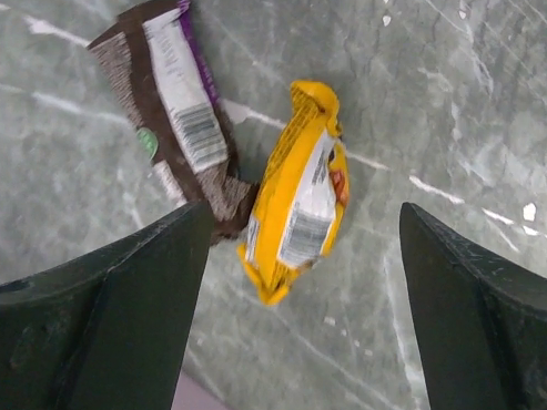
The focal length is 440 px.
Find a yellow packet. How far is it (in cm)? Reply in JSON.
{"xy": [302, 202], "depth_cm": 20.0}
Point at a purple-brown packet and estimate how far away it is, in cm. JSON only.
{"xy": [153, 64], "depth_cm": 21.5}
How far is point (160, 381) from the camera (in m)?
0.103
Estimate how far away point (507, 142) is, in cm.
21.5
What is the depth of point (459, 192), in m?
0.226
